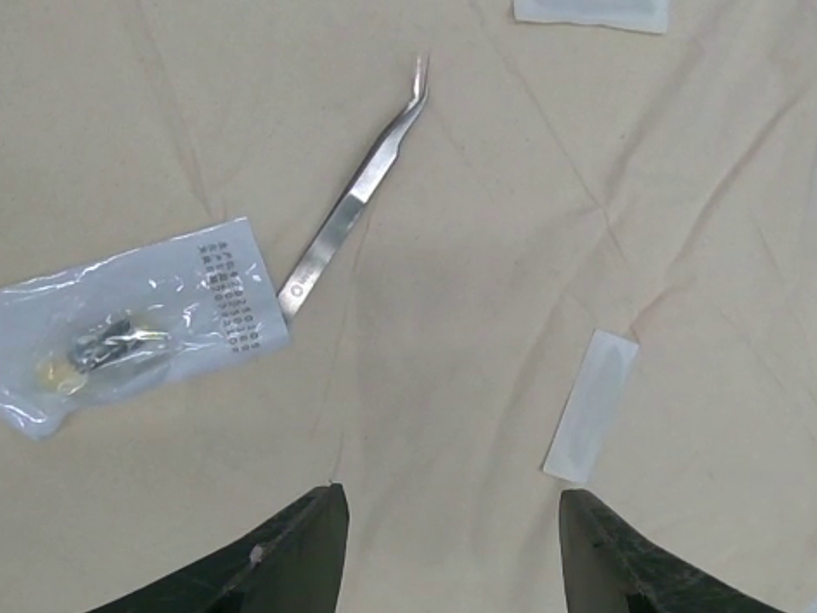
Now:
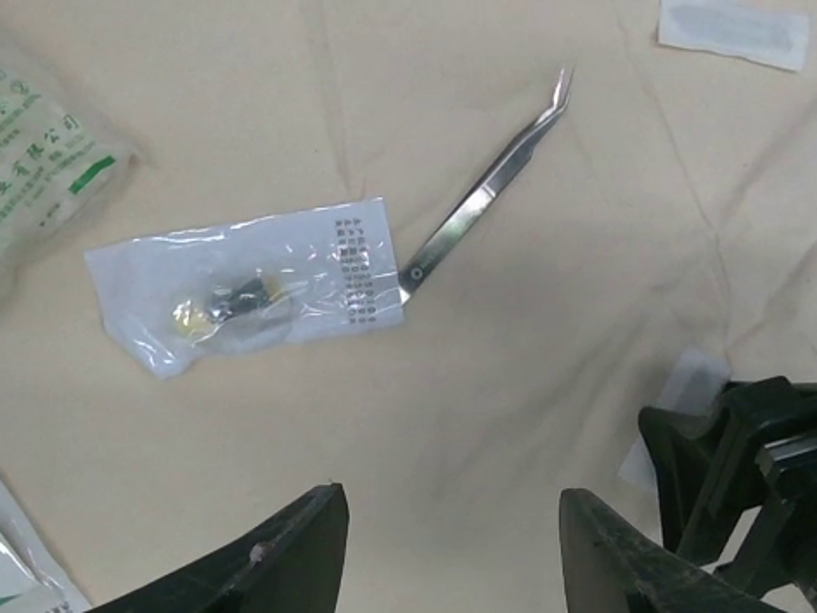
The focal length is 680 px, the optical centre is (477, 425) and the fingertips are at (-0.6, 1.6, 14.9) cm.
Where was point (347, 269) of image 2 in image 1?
[220, 296]
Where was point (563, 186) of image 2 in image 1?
[438, 179]
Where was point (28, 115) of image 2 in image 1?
out of view
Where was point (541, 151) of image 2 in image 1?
[409, 146]
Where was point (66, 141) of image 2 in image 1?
out of view
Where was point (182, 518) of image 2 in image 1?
[85, 580]
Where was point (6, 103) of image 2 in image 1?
out of view
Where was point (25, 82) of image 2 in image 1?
out of view
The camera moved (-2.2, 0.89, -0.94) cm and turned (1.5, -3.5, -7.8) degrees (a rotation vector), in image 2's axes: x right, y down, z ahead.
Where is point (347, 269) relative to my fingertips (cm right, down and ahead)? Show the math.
Same point in image 1: (220, 296)
Lens distortion: small
Without the rotation = (220, 296) rotated by (-1.5, 3.5, 7.8) degrees = (286, 287)
Parallax in x = 286 − 347 = -61 px
Pixels from centre = 286 − 477 = -191 px
Depth = (focal length × move right − pixels from centre × move ahead) / parallax = (680 × (-2.2) − (-191) × (-0.94)) / (-61) = (-1496 − 179.54) / (-61) = -1675.54 / (-61) = 27.5 cm
Right of the camera = (x − centre x) × depth / focal length = (347 − 477) × 27.5 / 680 = -5.3 cm
Down from the camera = (y − centre y) × depth / focal length = (269 − 425) × 27.5 / 680 = -6.3 cm
From the fingertips = (right, down, depth) − fingertips = (-5.3, -6.3, 27.5) − (-0.6, 1.6, 14.9) = (-4.7, -7.9, 12.6) cm
If I closed now, would that point be between the fingertips? no
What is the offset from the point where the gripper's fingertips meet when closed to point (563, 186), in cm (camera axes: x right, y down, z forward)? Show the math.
Same point in image 1: (438, 179)
Lens distortion: small
Without the rotation = (438, 179) rotated by (-1.5, 3.5, 7.8) degrees = (512, 199)
Parallax in x = 512 − 563 = -51 px
Pixels from centre = 512 − 477 = 35 px
Depth = (focal length × move right − pixels from centre × move ahead) / parallax = (680 × (-2.2) − 35 × (-0.94)) / (-51) = (-1496 − (-32.9)) / (-51) = -1463.1 / (-51) = 28.7 cm
Right of the camera = (x − centre x) × depth / focal length = (563 − 477) × 28.7 / 680 = 3.6 cm
Down from the camera = (y − centre y) × depth / focal length = (186 − 425) × 28.7 / 680 = -10.1 cm
From the fingertips = (right, down, depth) − fingertips = (3.6, -10.1, 28.7) − (-0.6, 1.6, 14.9) = (4.2, -11.7, 13.8) cm
If I closed now, would that point be between the fingertips? no
